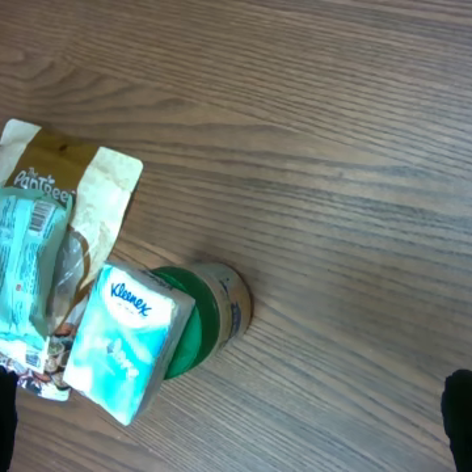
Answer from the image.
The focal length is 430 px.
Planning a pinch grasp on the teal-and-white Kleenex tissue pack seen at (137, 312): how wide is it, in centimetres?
about 5 centimetres

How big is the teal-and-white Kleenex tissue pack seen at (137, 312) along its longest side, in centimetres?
about 8 centimetres

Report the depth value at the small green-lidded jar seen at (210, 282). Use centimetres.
about 27 centimetres

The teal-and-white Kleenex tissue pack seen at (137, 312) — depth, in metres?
about 0.22 metres

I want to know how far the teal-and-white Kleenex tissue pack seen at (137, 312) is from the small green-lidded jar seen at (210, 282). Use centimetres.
about 6 centimetres

